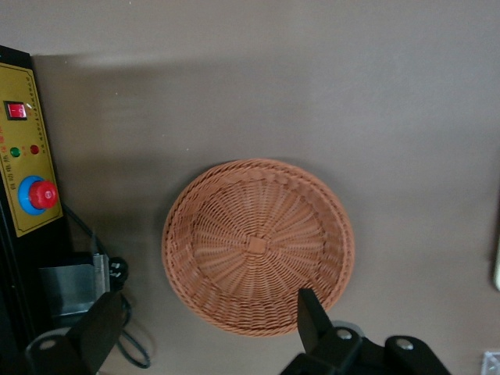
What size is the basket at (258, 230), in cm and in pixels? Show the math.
Actual span ≈ 28.7 cm
Edge pixels: (162, 248), (353, 248)
Span in pixels = 353 - 162 = 191 px
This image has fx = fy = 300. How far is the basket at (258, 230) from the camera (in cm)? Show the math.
Depth = focal length × actual span / span in pixels = 300 × 28.7 / 191 = 45.1 cm
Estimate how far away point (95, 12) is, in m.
0.439
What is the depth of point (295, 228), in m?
0.485
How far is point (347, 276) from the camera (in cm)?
45.8
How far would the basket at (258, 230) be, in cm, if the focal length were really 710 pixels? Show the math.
Depth = focal length × actual span / span in pixels = 710 × 28.7 / 191 = 106.7 cm
